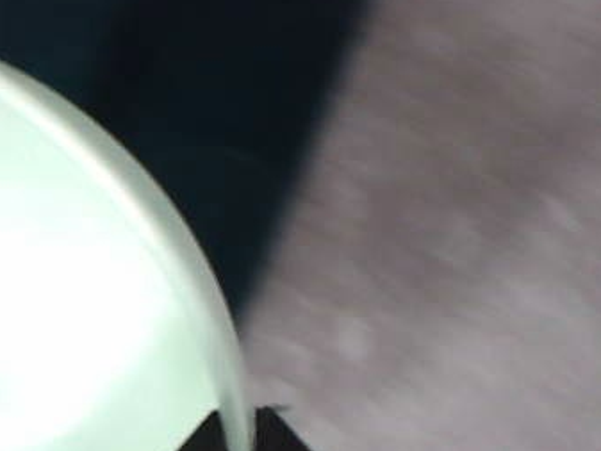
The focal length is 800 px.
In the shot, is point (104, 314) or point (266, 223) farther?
point (266, 223)

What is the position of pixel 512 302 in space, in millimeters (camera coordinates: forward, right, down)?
(242, 62, 23)

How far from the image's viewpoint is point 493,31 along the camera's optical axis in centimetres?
24.0

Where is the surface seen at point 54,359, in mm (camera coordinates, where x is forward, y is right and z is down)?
(151, -47, 26)

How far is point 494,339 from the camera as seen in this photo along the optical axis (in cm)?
24.3

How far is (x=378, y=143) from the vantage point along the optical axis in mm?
243

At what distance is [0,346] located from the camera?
0.152 metres

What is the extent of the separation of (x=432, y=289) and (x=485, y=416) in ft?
0.134

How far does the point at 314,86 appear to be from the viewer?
240 millimetres

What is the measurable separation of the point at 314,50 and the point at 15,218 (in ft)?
0.399

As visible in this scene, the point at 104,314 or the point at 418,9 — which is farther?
the point at 418,9

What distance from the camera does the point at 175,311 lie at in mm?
136

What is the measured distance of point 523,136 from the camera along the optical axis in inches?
9.45

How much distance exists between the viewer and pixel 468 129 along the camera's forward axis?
241 mm

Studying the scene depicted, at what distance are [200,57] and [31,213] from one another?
0.370 ft

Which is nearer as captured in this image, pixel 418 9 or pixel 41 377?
pixel 41 377

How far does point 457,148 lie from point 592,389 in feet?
0.264

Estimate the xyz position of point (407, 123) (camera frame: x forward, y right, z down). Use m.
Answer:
(0.242, 0.031, -0.030)

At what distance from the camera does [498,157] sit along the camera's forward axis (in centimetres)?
24.1

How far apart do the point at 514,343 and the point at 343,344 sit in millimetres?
50

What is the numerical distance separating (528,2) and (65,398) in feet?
0.559
